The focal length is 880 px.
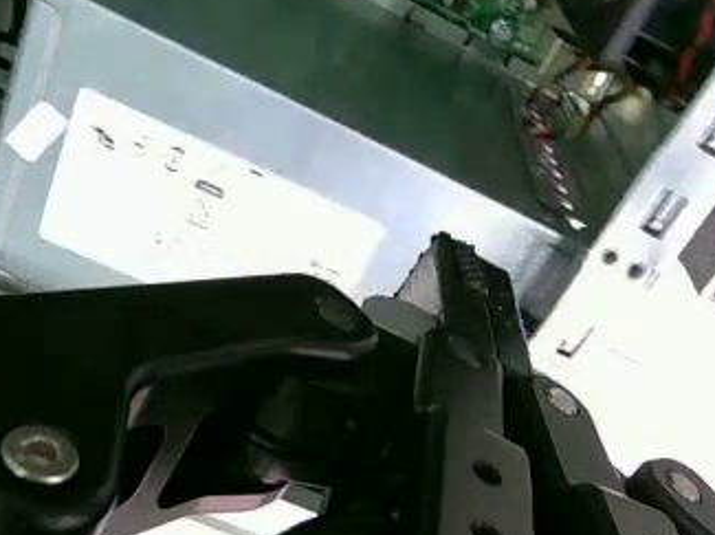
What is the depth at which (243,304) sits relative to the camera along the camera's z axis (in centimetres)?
11.0

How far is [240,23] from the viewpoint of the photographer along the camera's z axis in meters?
0.24

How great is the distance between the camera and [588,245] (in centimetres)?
20.8

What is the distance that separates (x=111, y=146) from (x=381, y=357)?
0.12 m

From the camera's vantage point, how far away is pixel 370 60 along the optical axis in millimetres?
272

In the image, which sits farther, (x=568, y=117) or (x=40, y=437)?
(x=568, y=117)

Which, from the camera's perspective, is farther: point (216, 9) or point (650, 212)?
point (216, 9)

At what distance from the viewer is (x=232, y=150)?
21.5 cm

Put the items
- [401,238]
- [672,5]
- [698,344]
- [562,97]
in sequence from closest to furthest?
[672,5] < [401,238] < [562,97] < [698,344]

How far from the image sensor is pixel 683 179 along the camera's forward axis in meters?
0.19

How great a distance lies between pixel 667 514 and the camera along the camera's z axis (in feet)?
0.36

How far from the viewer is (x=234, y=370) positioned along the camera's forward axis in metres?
0.10

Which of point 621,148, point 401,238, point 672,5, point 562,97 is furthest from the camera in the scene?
point 562,97

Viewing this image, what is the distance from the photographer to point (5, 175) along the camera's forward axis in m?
0.22

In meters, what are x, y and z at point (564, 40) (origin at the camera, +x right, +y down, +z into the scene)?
(0.072, -0.078, 0.306)

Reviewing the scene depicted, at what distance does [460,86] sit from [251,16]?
0.08 metres

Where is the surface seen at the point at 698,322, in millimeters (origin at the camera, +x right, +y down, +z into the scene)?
(157, 25, 395)

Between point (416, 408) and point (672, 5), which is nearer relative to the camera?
point (416, 408)

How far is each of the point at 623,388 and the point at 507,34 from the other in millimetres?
182

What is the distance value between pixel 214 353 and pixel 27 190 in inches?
5.64

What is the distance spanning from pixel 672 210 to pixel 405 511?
0.13 m

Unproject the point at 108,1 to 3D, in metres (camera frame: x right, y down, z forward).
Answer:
(-0.057, -0.061, 0.208)

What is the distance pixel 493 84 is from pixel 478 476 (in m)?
0.24
